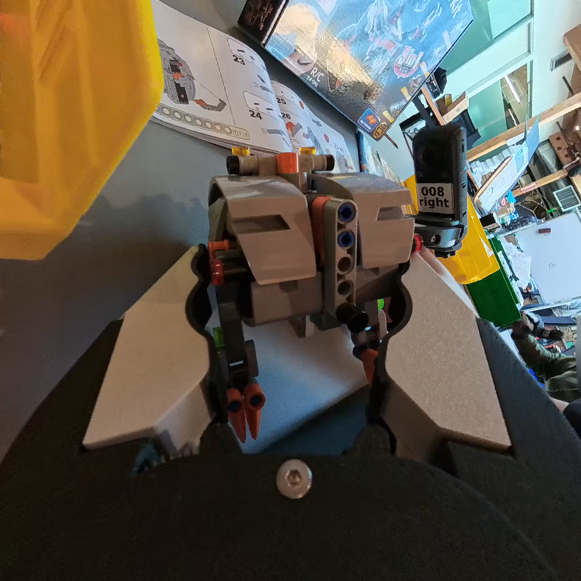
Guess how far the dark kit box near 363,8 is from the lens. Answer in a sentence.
The camera depth at the dark kit box near 363,8 is 32.3cm.

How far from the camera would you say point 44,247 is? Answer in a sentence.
The camera sees point 44,247 at a depth of 10.0cm.

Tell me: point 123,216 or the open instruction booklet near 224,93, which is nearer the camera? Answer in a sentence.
Comparing point 123,216 and the open instruction booklet near 224,93, the smaller distance from the camera belongs to point 123,216.

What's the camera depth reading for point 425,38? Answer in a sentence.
The depth of point 425,38 is 40.6cm.

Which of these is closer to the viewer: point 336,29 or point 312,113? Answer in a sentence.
The nearer to the camera, of point 336,29 and point 312,113, is point 336,29.

